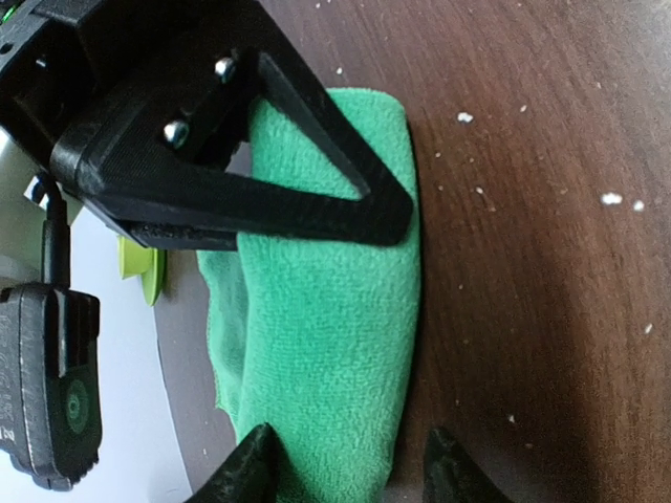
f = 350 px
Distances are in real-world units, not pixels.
### Between the spot at pixel (x=441, y=283) and the spot at pixel (x=437, y=188), how far is it?
approximately 1.2 inches

### Which would the camera see as farther away: the spot at pixel (x=92, y=267) or the spot at pixel (x=502, y=344)?
the spot at pixel (x=92, y=267)

### What's the distance between the spot at pixel (x=503, y=61) and the spot at pixel (x=92, y=267)?
approximately 23.1 inches

### Report the depth value at the spot at pixel (x=441, y=283).
approximately 4.2 inches

